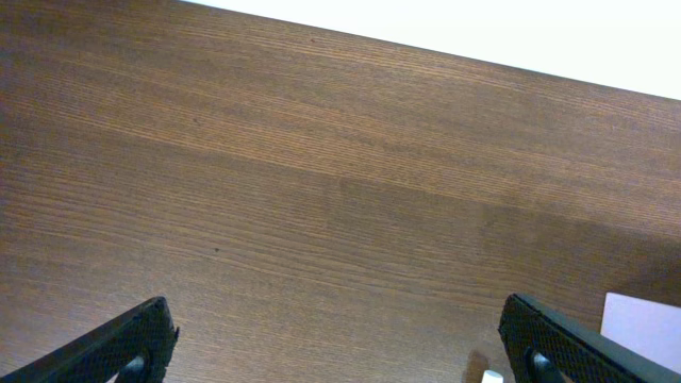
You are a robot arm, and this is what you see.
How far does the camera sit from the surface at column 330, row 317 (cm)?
I'd say 32.9 cm.

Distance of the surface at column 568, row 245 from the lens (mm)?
Somewhere near 346 mm.

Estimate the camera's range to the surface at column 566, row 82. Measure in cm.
The surface at column 566, row 82 sits about 36.7 cm away.

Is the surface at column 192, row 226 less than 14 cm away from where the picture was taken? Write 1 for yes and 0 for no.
0

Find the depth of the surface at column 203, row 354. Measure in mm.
I'd estimate 319 mm.

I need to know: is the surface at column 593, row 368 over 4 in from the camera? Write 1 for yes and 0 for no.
0

